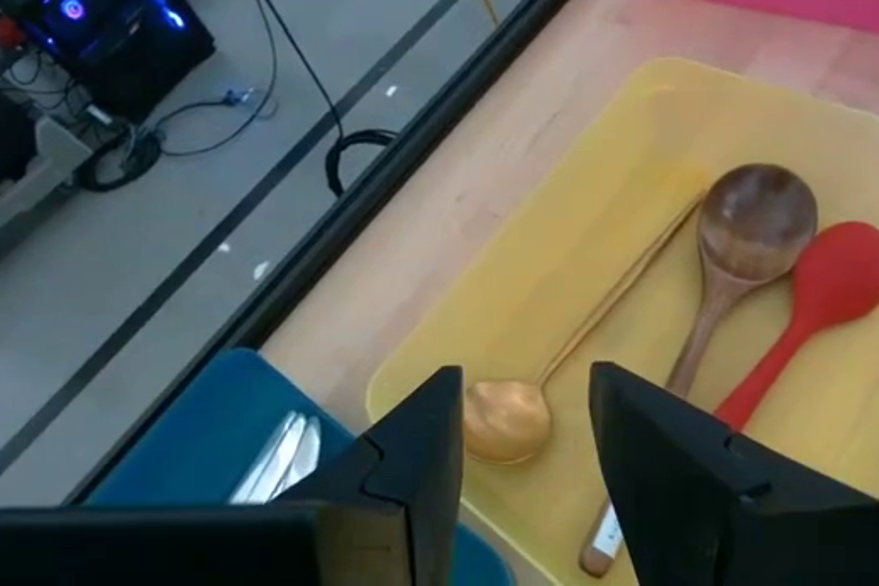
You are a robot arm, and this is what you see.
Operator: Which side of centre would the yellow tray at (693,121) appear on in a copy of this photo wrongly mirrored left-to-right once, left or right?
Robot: Left.
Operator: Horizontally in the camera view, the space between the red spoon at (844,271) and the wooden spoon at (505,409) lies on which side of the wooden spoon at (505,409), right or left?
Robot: Right.
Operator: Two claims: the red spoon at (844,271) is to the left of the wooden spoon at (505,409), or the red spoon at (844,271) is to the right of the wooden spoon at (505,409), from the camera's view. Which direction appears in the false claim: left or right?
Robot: Left.
